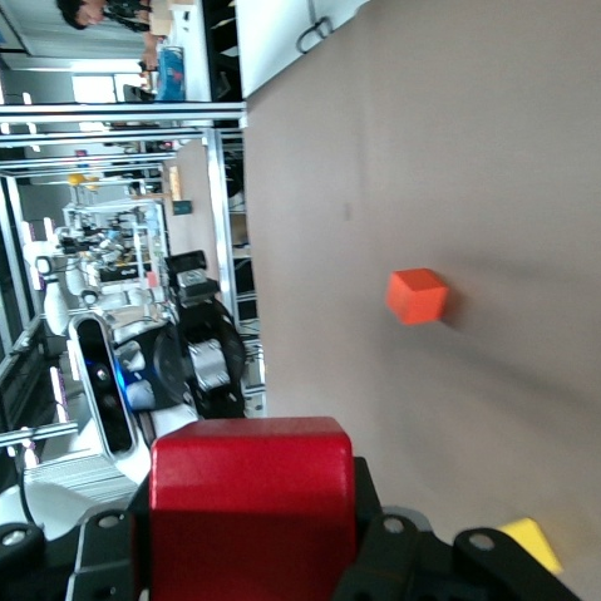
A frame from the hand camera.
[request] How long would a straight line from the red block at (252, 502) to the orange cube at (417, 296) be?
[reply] About 0.478 m
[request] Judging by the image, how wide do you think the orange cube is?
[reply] About 0.076 m
